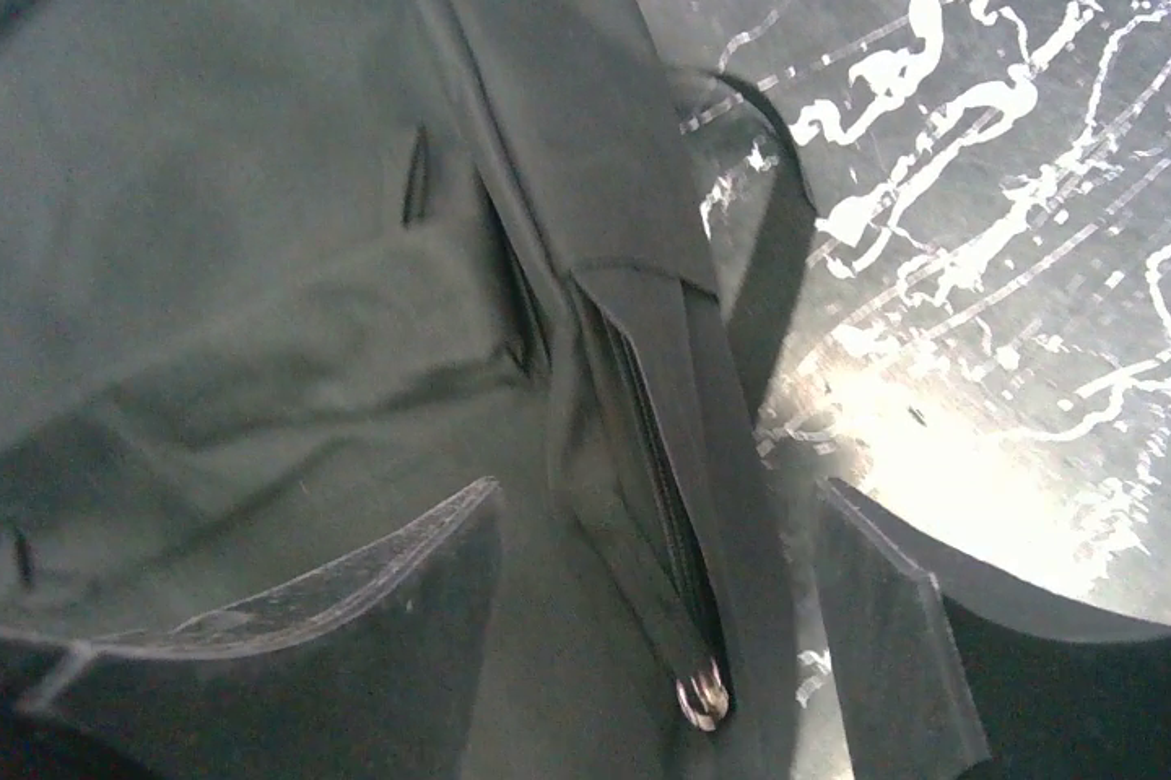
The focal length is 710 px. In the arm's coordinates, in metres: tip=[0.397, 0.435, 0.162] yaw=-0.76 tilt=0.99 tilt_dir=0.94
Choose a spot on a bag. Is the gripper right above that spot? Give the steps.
Bag: pixel (222, 244)
Spot straight below the gripper: (666, 486)
Error right in the picture ≈ -0.149 m
Error up in the picture ≈ 0.076 m
Picture right, in the arm's axes = (cos(yaw), sin(yaw)) = (cos(-0.76), sin(-0.76)) = (0.725, -0.689)
Picture up, in the arm's axes = (-sin(yaw), cos(yaw)) = (0.689, 0.725)
Move = error right × picture right + error up × picture up = -0.149 × (0.725, -0.689) + 0.076 × (0.689, 0.725) = (-0.056, 0.158) m
Target = tip + move = (0.397, 0.435) + (-0.056, 0.158) = (0.341, 0.593) m
Distance to move = √((-0.056)² + 0.158²) = 0.168 m
Lined up (within 0.02 m)? 0.168 ≥ 0.02, so no
